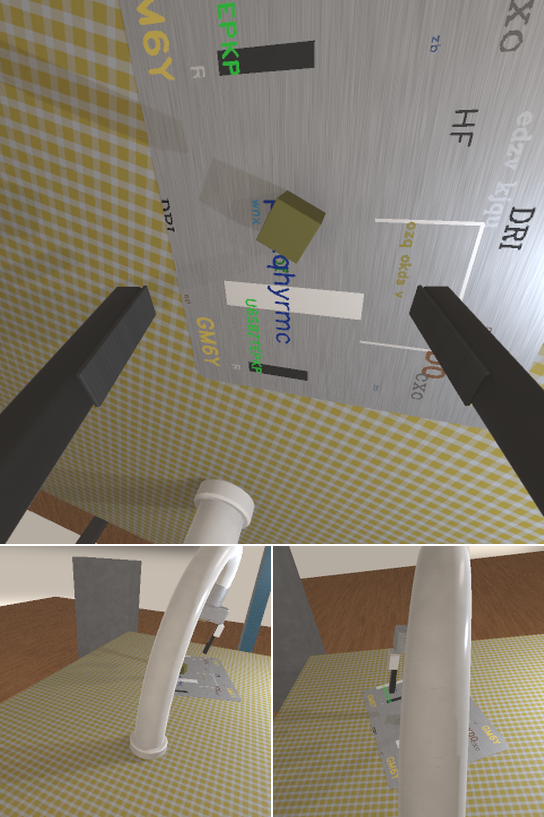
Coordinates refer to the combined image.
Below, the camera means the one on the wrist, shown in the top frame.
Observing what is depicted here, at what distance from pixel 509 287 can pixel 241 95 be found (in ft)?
0.740

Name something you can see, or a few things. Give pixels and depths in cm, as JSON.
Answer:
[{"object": "block", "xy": [290, 226], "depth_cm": 17.4}]

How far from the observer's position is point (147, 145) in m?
0.213

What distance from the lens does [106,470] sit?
49.2 centimetres

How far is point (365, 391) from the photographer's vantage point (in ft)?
0.845

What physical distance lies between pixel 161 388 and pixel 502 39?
42.2 cm

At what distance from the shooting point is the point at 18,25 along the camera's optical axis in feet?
0.660

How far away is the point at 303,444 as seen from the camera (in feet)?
1.044

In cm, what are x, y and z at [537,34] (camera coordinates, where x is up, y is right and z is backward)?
(12.0, 13.4, -13.0)

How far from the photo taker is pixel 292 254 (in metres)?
0.182

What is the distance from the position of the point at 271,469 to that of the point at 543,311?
1.142ft

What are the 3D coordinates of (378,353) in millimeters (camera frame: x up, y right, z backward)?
(-72, 96, -235)

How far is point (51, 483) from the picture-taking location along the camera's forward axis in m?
0.590

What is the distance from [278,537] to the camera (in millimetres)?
435

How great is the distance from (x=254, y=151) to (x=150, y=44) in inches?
3.70
